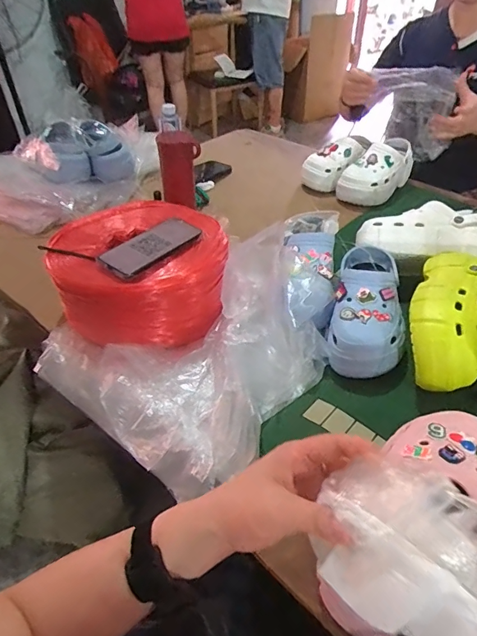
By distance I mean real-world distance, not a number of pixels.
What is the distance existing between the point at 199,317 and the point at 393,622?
0.479 m

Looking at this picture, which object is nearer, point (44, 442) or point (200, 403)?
point (200, 403)

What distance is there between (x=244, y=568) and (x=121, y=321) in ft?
1.244

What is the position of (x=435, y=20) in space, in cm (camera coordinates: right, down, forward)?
(55.1, -83.1, 116.7)

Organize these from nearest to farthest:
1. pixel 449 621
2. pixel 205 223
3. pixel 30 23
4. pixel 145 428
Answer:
1. pixel 449 621
2. pixel 145 428
3. pixel 205 223
4. pixel 30 23

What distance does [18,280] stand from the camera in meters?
1.025

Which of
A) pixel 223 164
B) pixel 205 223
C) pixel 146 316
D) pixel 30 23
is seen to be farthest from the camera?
pixel 30 23

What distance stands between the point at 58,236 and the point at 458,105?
0.901 meters

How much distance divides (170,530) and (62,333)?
0.442 meters

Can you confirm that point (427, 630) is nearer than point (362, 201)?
Yes

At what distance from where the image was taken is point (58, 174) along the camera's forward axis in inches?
37.57

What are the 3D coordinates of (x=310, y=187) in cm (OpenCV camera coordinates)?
(18.5, -33.4, 107.0)

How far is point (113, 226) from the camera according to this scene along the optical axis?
28.89 inches

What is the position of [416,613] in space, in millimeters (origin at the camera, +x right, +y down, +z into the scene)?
(105, 175, 247)

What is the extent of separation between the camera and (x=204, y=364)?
0.626m

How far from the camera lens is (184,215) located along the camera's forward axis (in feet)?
2.451

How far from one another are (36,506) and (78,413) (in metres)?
0.238

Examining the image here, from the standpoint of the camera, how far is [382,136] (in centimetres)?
133.4

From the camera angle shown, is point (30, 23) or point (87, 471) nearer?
point (87, 471)

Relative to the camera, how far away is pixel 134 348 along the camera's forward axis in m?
0.613

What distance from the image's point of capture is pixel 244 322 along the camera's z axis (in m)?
0.659

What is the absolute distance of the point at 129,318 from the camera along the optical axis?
0.643 m

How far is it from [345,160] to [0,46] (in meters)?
1.685
